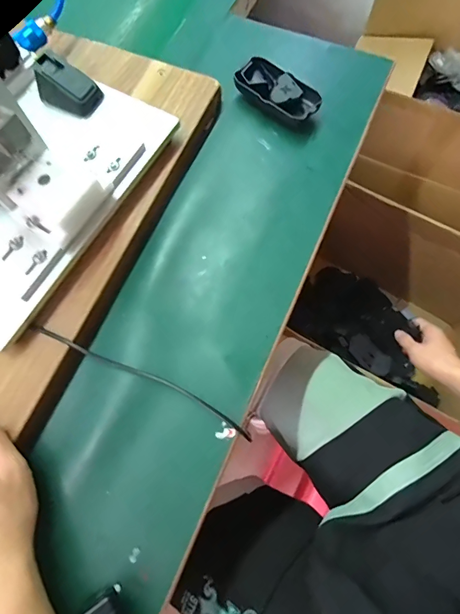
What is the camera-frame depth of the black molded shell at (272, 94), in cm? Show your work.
Opposite edges: (240, 67), (314, 115)
Actual span parallel to the image plane ≈ 10.9 cm
Span in pixels = √((314 − 240)² + (115 − 67)²) = 88 px
Focal length ≈ 380 px
Distance from the camera = focal length × actual span / span in pixels = 380 × 10.9 / 88 = 47.1 cm
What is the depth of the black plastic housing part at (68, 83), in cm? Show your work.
Opposite edges: (32, 66), (96, 109)
Actual span parallel to the image plane ≈ 8.4 cm
Span in pixels = √((96 − 32)² + (109 − 66)²) = 77 px
Distance from the camera = focal length × actual span / span in pixels = 380 × 8.4 / 77 = 41.5 cm
